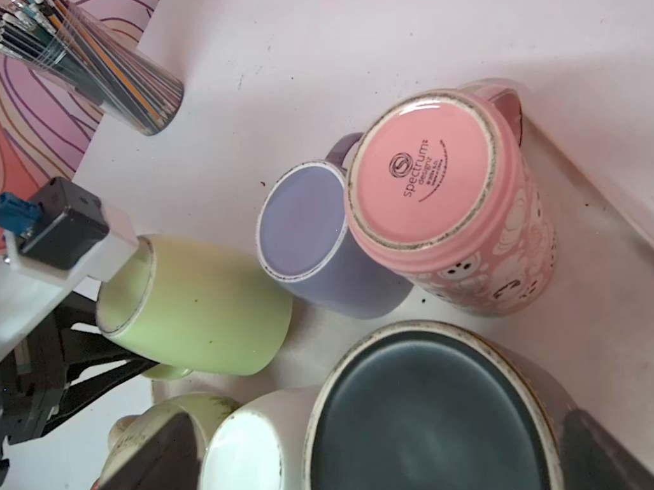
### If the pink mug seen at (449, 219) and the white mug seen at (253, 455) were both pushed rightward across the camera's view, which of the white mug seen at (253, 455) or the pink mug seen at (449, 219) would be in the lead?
the pink mug

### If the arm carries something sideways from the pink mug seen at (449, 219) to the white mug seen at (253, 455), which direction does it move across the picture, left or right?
left

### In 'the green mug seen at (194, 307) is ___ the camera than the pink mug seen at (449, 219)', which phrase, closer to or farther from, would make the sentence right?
farther from

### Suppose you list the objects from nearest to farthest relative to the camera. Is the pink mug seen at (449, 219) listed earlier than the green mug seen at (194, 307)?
yes

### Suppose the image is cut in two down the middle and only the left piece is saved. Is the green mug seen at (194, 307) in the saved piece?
yes

